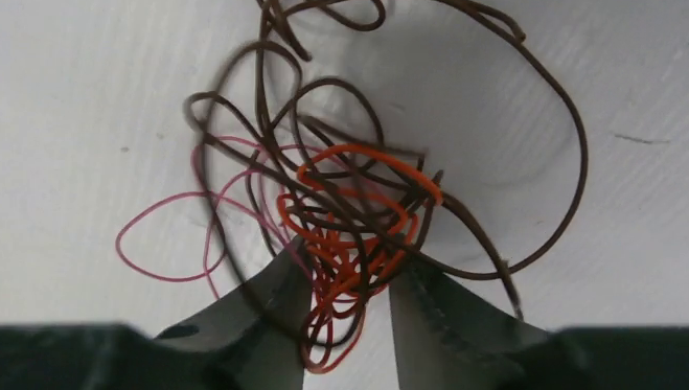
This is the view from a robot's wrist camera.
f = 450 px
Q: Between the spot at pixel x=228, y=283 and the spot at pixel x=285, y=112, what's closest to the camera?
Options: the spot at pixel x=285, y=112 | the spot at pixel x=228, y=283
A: the spot at pixel x=285, y=112
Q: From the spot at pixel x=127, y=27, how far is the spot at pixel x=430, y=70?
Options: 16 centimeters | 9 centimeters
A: 9 centimeters
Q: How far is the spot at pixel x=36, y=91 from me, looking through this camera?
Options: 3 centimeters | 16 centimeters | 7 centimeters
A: 16 centimeters
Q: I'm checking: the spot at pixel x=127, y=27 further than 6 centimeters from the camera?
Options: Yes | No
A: Yes
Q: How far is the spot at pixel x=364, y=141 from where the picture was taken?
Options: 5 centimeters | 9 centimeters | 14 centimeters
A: 14 centimeters
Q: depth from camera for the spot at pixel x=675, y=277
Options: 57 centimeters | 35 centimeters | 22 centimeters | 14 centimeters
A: 14 centimeters
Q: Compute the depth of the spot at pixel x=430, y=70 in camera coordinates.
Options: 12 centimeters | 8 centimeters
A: 12 centimeters
